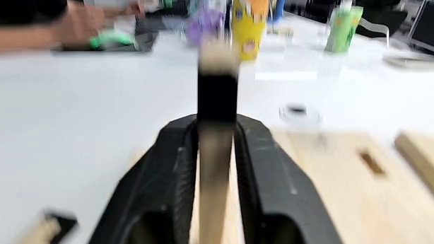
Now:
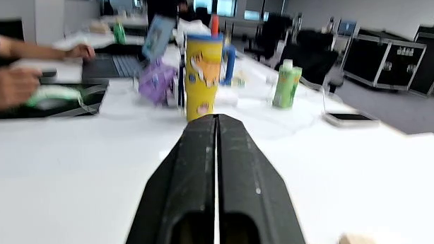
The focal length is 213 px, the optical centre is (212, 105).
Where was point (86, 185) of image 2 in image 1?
[144, 90]
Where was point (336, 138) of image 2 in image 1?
[399, 77]
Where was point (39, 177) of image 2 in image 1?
[106, 84]
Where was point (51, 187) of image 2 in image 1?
[116, 89]
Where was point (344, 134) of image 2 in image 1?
[410, 74]
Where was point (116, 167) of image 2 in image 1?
[168, 82]
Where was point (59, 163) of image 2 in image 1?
[121, 78]
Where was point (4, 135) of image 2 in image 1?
[76, 61]
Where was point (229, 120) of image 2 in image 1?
on the gripper
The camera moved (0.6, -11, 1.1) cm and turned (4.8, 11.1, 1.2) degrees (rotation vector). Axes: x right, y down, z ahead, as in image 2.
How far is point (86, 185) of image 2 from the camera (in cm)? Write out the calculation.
Same point in image 1: (144, 90)
Lens distortion: small
Corrected for the turn = (144, 90) rotated by (-4.8, -11.1, -1.2) degrees = (95, 109)
Disparity in y = 109 − 185 = -76 px
Pixels from centre = 109 − 105 = 4 px
Depth = (focal length × move down − pixels from centre × move ahead) ÷ disparity = (213 × (-11) − 4 × 1.1) ÷ (-76) = (-2343 − 4.4) ÷ (-76) = -2347.4 ÷ (-76) = 30.9 cm
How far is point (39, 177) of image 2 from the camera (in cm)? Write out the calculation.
Same point in image 1: (106, 84)
Lens distortion: small
Corrected for the turn = (106, 84) rotated by (-4.8, -11.1, -1.2) degrees = (49, 103)
Disparity in y = 103 − 177 = -74 px
Pixels from centre = 103 − 105 = -2 px
Depth = (focal length × move down − pixels from centre × move ahead) ÷ disparity = (213 × (-11) − (-2) × 1.1) ÷ (-74) = (-2343 − (-2.2)) ÷ (-74) = -2340.8 ÷ (-74) = 31.6 cm
